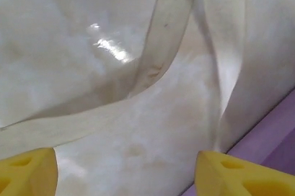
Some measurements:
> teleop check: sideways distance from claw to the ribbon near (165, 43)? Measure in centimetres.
About 2.7 cm to the right, I think.
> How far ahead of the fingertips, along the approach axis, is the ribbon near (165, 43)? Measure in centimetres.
11.2 cm forward.
